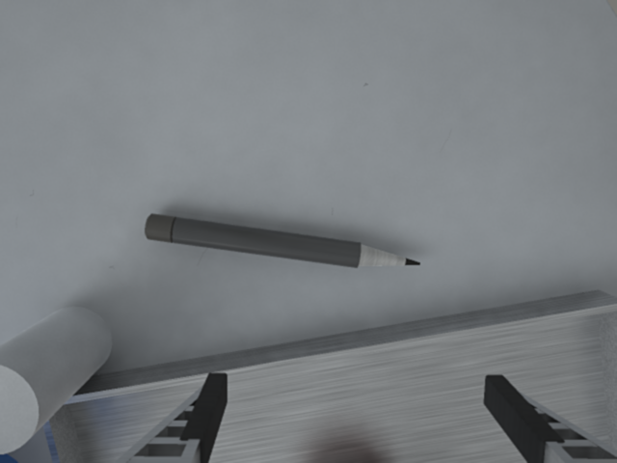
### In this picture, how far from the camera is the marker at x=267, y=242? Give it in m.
0.222

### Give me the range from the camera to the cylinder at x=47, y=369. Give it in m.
0.184

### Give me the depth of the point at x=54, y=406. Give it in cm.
18.5

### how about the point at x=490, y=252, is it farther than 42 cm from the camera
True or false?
false

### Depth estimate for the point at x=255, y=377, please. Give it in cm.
24.1

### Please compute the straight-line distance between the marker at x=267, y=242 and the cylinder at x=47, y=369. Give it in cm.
10.2

